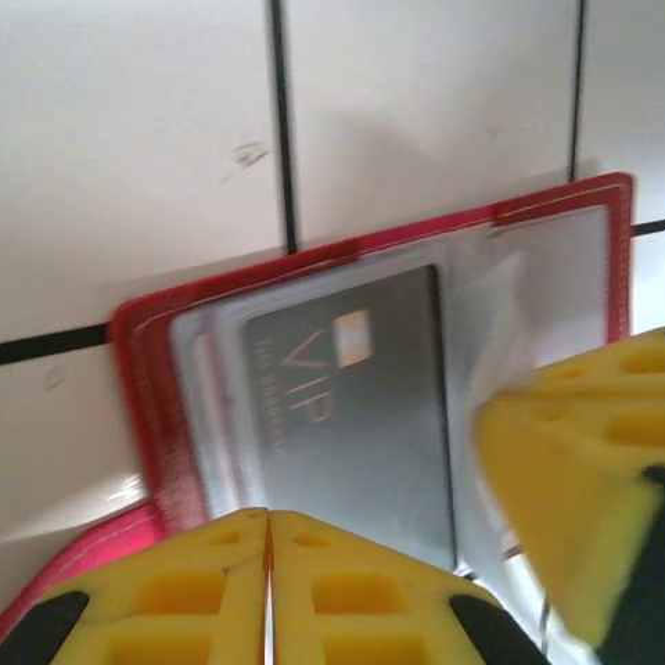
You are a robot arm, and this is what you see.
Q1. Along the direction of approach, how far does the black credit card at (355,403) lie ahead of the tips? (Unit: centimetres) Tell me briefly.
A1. 4.0 cm forward.

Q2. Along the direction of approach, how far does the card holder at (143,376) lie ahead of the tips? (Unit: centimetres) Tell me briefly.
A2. 2.1 cm forward.

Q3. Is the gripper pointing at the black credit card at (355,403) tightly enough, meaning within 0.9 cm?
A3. No

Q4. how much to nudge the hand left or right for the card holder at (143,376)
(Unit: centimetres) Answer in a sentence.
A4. My estimate is 2.4 cm to the left.

